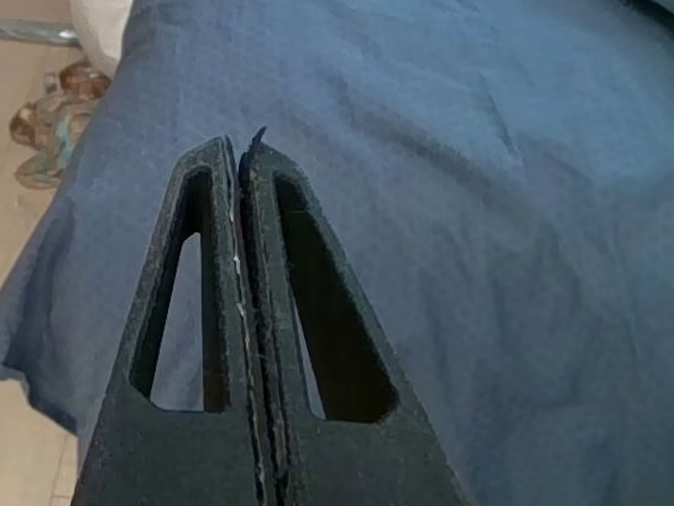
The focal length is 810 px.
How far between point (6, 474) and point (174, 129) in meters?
0.662

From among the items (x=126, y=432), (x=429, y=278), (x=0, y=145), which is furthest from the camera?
(x=0, y=145)

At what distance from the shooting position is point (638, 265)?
430 mm

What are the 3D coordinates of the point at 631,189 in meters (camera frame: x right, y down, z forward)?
(0.144, -0.033, 0.442)

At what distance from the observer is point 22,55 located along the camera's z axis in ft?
4.512

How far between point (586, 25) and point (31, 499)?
2.460ft

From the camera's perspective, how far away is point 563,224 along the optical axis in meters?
0.429

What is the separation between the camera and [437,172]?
42.7 centimetres

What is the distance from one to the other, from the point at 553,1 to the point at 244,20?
20.6 centimetres

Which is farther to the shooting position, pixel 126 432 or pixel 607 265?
pixel 607 265

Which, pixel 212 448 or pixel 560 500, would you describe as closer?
pixel 212 448

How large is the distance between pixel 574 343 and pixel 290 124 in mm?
177

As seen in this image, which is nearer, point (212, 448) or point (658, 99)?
point (212, 448)

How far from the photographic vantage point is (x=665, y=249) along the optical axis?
0.434 meters

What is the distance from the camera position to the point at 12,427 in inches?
37.07

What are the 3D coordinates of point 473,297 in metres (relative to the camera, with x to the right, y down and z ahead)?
(0.063, 0.021, 0.419)

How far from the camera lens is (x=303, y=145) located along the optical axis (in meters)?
0.418

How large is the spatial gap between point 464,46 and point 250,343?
43.4cm

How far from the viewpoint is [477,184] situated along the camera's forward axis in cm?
42.7

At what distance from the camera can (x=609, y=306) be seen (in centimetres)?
42.8

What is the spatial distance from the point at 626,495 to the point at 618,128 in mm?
205

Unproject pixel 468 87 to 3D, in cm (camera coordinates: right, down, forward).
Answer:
(7.0, -9.3, 46.9)

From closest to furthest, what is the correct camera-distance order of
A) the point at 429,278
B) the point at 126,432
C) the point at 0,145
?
the point at 126,432 → the point at 429,278 → the point at 0,145
